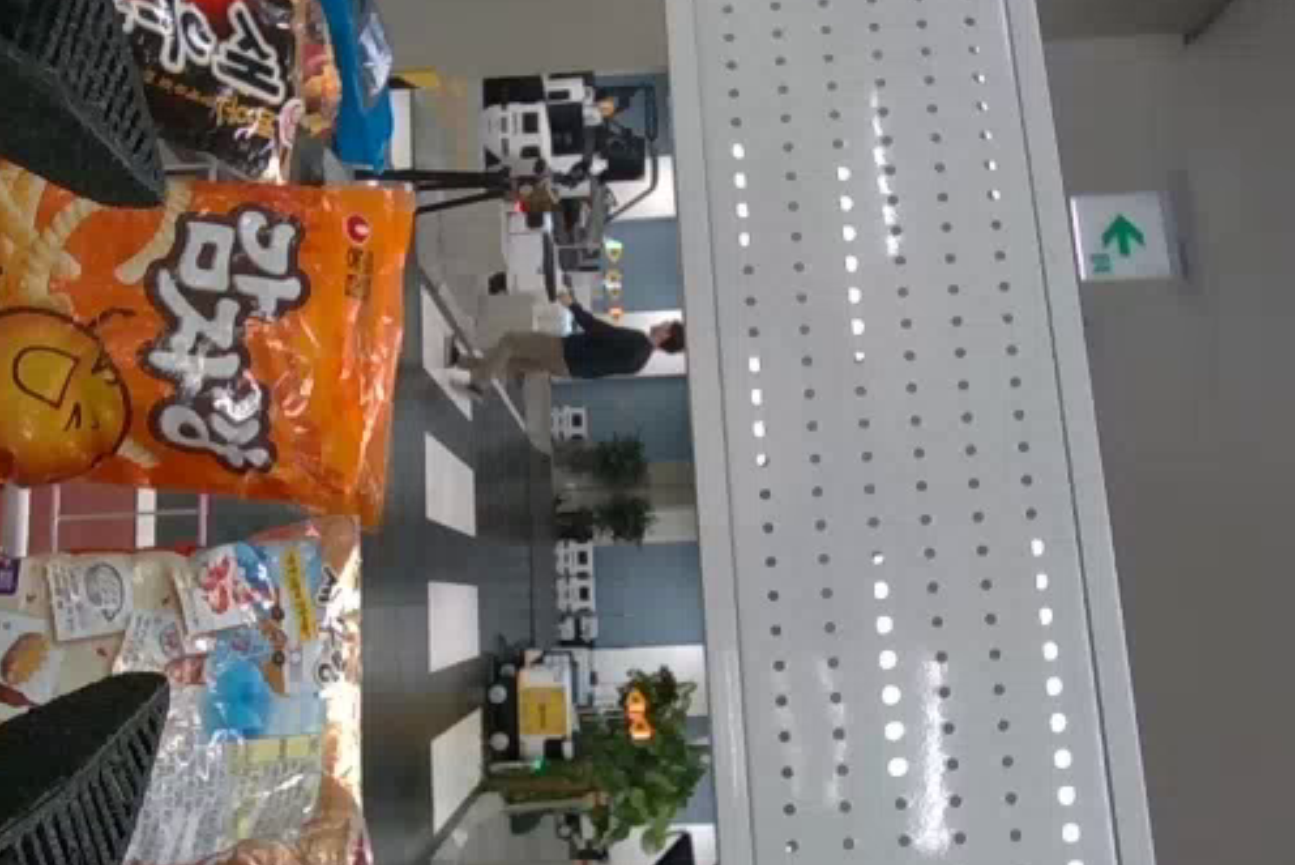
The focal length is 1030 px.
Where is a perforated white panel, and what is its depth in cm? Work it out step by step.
Location: (917, 471)
Opposite edges: (699, 498), (1099, 457)
Apparent size = √((1099 − 699)² + (498 − 457)²) = 402 px
True size ≈ 18.8 cm
Depth = focal length × true size / apparent size = 1030 × 18.8 / 402 = 48.2 cm
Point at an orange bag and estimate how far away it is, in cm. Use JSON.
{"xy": [110, 338], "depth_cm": 43.8}
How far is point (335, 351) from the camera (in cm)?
48.1
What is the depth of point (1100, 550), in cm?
47.1
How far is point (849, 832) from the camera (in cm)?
45.6
